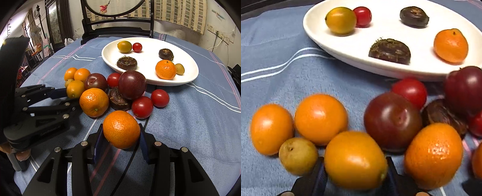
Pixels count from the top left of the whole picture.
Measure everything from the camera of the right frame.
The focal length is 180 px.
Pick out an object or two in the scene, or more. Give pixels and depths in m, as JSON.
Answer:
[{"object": "smooth orange kumquat", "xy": [354, 159], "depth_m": 0.090}]

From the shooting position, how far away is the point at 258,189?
0.103m

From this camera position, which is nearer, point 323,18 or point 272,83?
point 272,83

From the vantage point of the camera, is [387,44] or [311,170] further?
[387,44]

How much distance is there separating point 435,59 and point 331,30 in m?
0.135

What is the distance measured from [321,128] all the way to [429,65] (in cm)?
14.3

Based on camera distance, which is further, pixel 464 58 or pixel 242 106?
pixel 464 58

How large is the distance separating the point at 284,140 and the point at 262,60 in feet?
0.487

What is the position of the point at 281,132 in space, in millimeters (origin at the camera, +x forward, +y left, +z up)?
(113, 54, -22)

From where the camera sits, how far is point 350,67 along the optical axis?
0.190m

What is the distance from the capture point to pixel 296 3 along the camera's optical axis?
1.181 ft

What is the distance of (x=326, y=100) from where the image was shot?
124mm

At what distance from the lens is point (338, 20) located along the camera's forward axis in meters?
0.210

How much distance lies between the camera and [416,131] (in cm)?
11.0

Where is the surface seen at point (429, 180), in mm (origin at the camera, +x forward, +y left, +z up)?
(93, -40, -47)

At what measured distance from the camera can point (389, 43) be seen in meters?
0.176

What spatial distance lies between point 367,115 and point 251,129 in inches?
3.28

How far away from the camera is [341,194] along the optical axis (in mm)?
107
